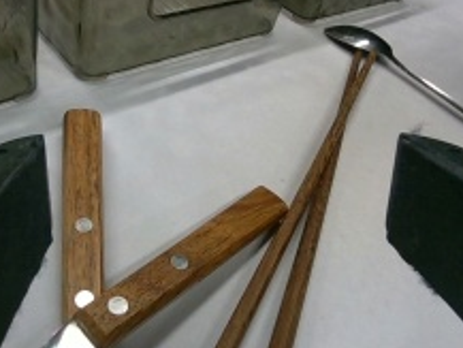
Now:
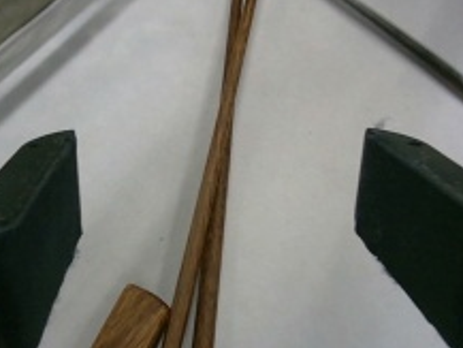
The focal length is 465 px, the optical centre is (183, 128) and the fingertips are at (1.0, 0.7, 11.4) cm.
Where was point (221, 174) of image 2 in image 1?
[333, 156]
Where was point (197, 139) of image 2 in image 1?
[316, 134]
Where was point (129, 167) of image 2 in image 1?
[264, 136]
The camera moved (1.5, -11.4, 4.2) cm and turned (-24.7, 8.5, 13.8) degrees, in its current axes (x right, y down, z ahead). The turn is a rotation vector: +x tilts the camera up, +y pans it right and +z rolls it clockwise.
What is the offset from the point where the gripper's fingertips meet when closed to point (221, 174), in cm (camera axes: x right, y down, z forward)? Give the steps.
Same point in image 1: (333, 156)
Lens distortion: small
With the camera's turn undone = (333, 156) rotated by (24.7, -8.5, -13.8) degrees = (246, -80)
Parallax in y = -80 - 174 = -254 px
Pixels from centre = -80 - 128 = -208 px
Depth = (focal length * move down - pixels from centre * move ahead) / parallax = (465 * (-11.4) - (-208) * 4.2) / (-254) = (-5301 - (-873.6)) / (-254) = -4427.4 / (-254) = 17.4 cm
Right of the camera = (x - centre x) * depth / focal length = (221 - 183) * 17.4 / 465 = 1.4 cm
Down from the camera = (y - centre y) * depth / focal length = (174 - 128) * 17.4 / 465 = 1.7 cm
From the fingertips = (right, down, depth) - fingertips = (1.4, 1.7, 17.4) - (1.0, 0.7, 11.4) = (0.4, 1.0, 6.0) cm
Between the fingers? no
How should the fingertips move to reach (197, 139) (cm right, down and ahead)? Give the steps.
Same point in image 1: (316, 134)
Lens distortion: small
With the camera's turn undone = (316, 134) rotated by (24.7, -8.5, -13.8) degrees = (225, -101)
Parallax in y = -101 - 139 = -240 px
Pixels from centre = -101 - 128 = -229 px
Depth = (focal length * move down - pixels from centre * move ahead) / parallax = (465 * (-11.4) - (-229) * 4.2) / (-240) = (-5301 - (-961.8)) / (-240) = -4339.2 / (-240) = 18.1 cm
Right of the camera = (x - centre x) * depth / focal length = (197 - 183) * 18.1 / 465 = 0.5 cm
Down from the camera = (y - centre y) * depth / focal length = (139 - 128) * 18.1 / 465 = 0.4 cm
From the fingertips = (right, down, depth) - fingertips = (0.5, 0.4, 18.1) - (1.0, 0.7, 11.4) = (-0.5, -0.3, 6.7) cm
Between the fingers? no
